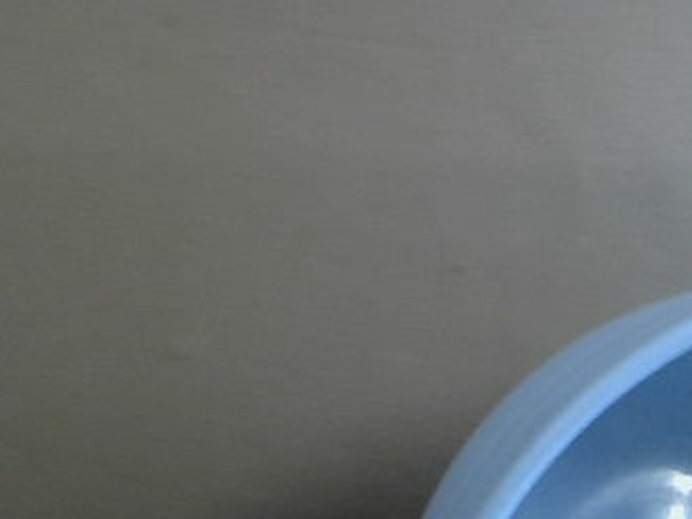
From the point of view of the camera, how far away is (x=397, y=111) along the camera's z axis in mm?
185

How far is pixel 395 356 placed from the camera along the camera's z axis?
0.191 m

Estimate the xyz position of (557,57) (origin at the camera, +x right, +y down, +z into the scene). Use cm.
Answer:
(4.2, -4.0, 19.0)

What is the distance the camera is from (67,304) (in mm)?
179

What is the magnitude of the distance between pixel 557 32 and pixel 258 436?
9.8 centimetres

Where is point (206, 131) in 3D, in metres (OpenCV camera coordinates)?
(-0.026, -0.024, 0.179)

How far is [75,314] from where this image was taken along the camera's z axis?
179 mm

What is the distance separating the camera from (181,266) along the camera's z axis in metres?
0.182

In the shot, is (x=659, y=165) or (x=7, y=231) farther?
(x=659, y=165)

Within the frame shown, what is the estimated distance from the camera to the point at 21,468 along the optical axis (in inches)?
7.13

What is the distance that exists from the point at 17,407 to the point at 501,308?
0.094m

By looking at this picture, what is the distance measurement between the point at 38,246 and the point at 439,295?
0.077 metres

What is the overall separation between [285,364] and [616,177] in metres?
0.076

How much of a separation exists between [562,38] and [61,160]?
9.9cm

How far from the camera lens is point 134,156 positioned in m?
0.178

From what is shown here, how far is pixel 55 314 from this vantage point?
7.03 inches

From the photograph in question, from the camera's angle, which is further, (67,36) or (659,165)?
(659,165)

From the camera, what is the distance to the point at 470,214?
0.625 feet

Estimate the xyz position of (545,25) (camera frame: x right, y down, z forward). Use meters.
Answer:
(0.039, -0.046, 0.189)

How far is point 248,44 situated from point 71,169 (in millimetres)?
40

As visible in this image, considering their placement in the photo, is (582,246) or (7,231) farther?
(582,246)
